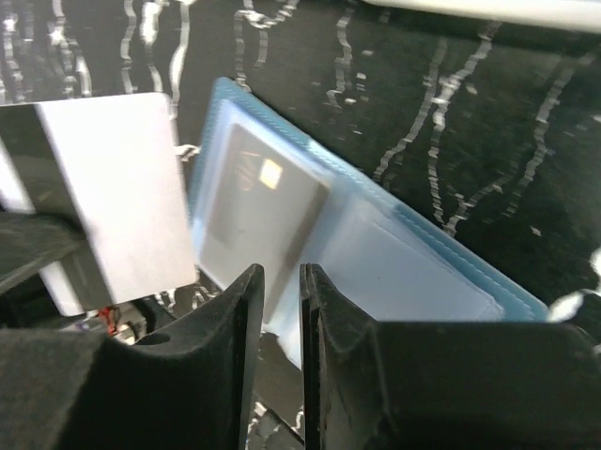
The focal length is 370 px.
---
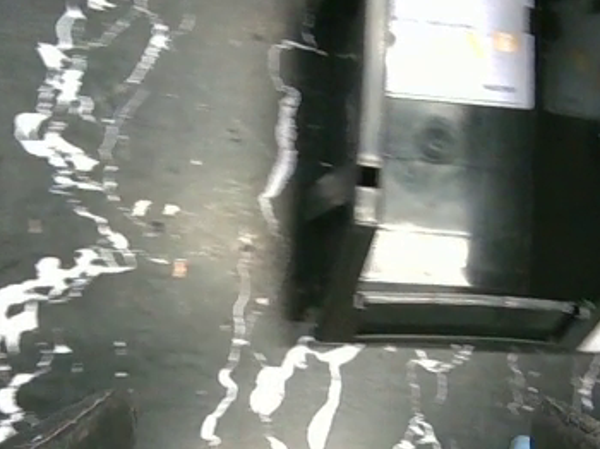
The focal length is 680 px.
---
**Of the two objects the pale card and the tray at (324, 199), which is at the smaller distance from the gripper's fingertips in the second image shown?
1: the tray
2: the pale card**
1

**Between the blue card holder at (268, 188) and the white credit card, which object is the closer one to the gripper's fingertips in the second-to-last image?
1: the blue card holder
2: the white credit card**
1

